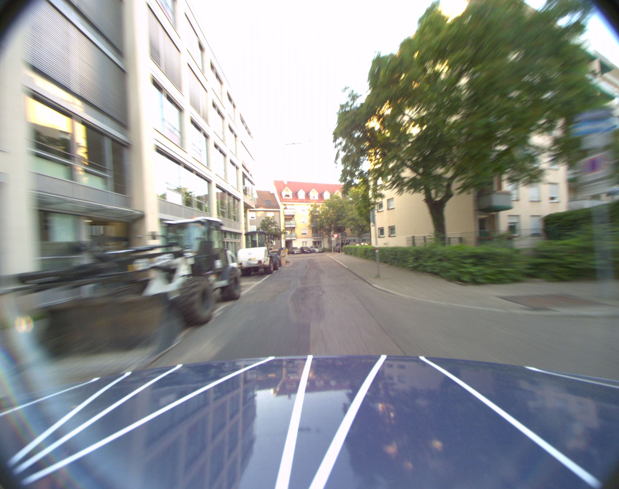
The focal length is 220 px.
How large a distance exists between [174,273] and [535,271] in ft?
36.0

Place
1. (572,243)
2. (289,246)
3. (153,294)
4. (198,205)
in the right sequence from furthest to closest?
(289,246), (198,205), (572,243), (153,294)

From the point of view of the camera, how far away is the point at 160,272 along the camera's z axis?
4.38 meters

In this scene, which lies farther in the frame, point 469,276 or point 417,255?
point 417,255

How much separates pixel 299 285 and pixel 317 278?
79.2 inches

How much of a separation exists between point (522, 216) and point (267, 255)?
19355 mm

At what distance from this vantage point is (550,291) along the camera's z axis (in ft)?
20.5

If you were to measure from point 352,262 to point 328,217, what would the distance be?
28363 millimetres

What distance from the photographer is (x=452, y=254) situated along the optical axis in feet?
25.7

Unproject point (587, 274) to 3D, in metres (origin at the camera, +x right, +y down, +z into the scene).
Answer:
(8.75, 0.87, 6.88)

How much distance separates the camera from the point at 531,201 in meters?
17.2

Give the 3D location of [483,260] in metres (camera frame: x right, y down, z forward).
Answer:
(5.67, 0.46, 7.12)

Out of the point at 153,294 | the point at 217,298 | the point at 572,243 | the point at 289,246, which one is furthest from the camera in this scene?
the point at 289,246

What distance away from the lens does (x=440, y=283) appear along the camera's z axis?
794cm

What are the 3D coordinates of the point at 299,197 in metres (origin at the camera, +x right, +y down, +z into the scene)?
(-2.72, -11.81, 52.25)

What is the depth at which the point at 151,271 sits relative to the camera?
13.3 feet

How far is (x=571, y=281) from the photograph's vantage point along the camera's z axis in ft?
22.4

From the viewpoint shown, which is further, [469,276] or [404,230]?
[404,230]

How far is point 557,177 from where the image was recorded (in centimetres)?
1862

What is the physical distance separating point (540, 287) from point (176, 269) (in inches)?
408

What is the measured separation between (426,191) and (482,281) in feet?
16.7

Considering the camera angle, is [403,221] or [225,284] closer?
[225,284]

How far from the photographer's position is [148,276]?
156 inches
